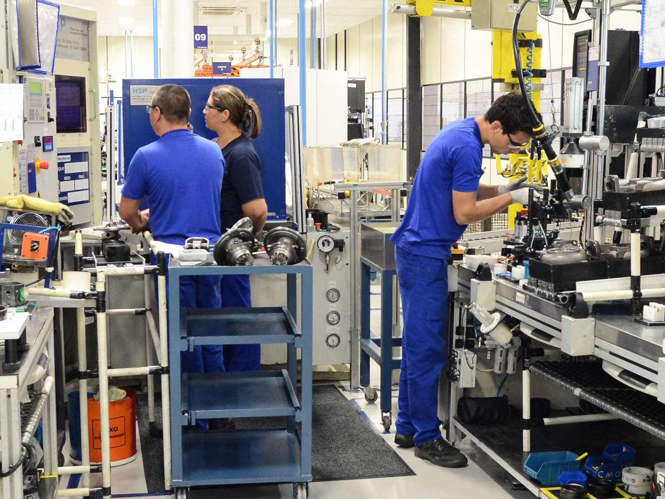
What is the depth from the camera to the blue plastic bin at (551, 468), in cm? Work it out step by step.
Edge pixels: (524, 469), (579, 466)
Real span parallel to the image plane ≈ 21.7 cm
Span in the image = √((579 - 524)² + (469 - 466)²) = 55 px
Focal length ≈ 950 px
Depth = focal length × real span / span in the image = 950 × 21.7 / 55 = 374.8 cm
